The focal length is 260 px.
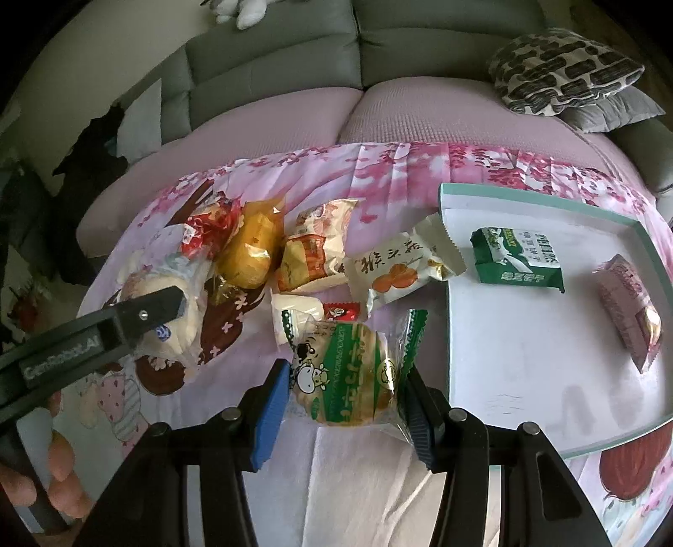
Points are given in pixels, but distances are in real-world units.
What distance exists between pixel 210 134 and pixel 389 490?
2.933ft

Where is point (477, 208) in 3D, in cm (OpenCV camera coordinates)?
(13.5, -8.7, 22.0)

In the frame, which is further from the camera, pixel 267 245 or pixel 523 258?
pixel 267 245

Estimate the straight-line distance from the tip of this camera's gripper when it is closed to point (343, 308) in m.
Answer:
0.06

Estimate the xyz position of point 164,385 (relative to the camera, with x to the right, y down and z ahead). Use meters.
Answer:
(-0.163, 0.082, 0.189)

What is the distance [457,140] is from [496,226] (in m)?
0.21

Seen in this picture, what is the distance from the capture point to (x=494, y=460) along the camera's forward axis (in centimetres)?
6.1

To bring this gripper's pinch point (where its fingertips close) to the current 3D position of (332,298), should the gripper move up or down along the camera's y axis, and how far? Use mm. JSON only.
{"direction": "up", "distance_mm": 35}

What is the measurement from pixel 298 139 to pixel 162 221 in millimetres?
293

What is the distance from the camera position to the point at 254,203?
0.730 feet

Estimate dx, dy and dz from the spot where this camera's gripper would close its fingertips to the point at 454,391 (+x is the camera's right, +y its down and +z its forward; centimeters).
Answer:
(7.1, 2.4, 1.6)

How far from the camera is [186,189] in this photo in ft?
1.25

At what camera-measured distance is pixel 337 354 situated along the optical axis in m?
0.11

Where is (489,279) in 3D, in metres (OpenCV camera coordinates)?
(0.113, -0.013, 0.174)

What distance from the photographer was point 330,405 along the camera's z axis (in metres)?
0.10

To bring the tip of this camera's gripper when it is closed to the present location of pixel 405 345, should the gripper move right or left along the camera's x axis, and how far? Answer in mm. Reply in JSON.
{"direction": "right", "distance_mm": 26}

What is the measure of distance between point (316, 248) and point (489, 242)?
13.3 cm

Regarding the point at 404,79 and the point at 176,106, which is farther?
the point at 176,106

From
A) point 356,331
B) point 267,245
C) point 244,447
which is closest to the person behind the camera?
point 244,447

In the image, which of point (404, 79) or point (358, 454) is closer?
point (358, 454)

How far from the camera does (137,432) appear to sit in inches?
6.54

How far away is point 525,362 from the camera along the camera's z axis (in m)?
0.14

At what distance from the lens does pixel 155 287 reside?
12.7 cm

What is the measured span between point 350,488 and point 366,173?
307mm

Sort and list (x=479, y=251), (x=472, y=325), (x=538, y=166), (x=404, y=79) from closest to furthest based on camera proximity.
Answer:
1. (x=472, y=325)
2. (x=479, y=251)
3. (x=538, y=166)
4. (x=404, y=79)

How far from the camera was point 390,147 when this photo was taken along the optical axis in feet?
1.05

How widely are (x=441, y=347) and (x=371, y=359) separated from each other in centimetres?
8.3
